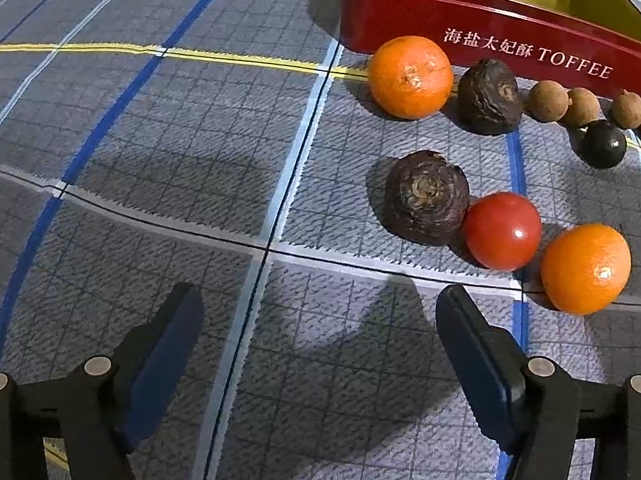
(1) If the image were flipped top-to-bottom, would the orange at pixel (588, 263) lie to the left or right of the dark fruit at pixel (426, 207)?
Solution: right
(2) If I drag the dark fruit at pixel (426, 207) straight toward the orange at pixel (588, 263), which way does it move in the image, left or right?
Solution: right
(3) If every pixel's x were replaced by width minus x, which side would the red tomato at pixel (502, 226) land on, left or right?
Solution: left
